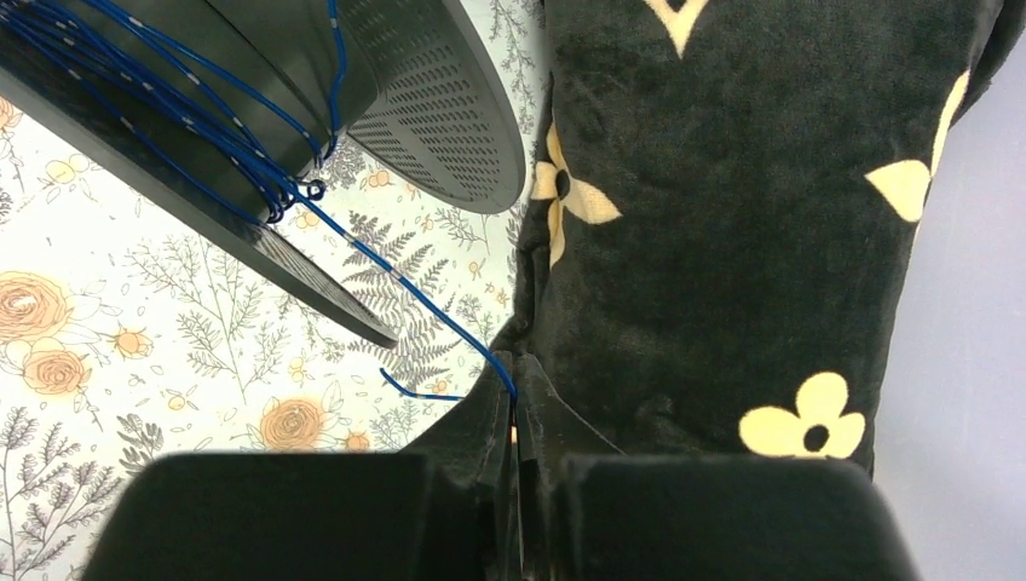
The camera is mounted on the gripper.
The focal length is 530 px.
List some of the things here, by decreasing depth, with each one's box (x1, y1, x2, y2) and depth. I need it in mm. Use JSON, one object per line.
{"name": "dark green floral blanket", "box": [492, 0, 1022, 471], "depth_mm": 347}
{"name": "gray plastic basket", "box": [0, 0, 526, 347], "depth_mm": 150}

